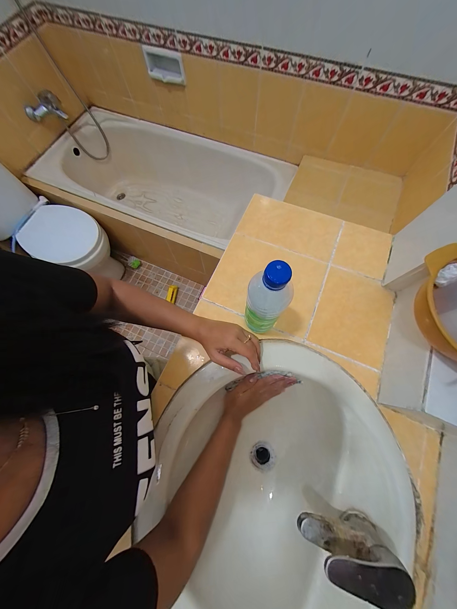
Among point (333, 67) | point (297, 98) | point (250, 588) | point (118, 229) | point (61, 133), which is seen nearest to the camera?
point (250, 588)

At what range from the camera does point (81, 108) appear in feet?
4.886

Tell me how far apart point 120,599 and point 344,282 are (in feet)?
1.942

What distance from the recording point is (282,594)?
0.343m

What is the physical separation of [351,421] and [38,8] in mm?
2679

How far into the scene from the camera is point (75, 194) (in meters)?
1.224

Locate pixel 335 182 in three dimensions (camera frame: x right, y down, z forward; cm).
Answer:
(53.6, -61.4, 102.7)

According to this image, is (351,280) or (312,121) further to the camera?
(312,121)

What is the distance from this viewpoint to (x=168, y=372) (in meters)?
0.430

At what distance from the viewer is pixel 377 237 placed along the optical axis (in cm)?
51.2

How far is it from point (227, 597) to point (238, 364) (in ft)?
1.276

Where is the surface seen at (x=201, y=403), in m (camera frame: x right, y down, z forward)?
(-0.055, 0.202, 0.417)

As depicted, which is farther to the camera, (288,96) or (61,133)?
(61,133)

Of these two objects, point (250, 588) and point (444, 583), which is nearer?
point (444, 583)

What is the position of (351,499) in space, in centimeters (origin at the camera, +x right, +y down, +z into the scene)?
(21.9, 34.8, 36.3)

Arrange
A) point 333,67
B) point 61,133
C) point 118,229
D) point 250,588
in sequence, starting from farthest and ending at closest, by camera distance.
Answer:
point 61,133 → point 118,229 → point 333,67 → point 250,588

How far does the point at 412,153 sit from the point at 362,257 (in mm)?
901

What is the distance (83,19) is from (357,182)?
1.890 m

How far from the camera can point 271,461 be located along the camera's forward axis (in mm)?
497

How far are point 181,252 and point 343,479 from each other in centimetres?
109.3

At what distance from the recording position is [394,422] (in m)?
0.389

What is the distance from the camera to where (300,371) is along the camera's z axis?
423 mm

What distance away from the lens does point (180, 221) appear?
159.4 centimetres
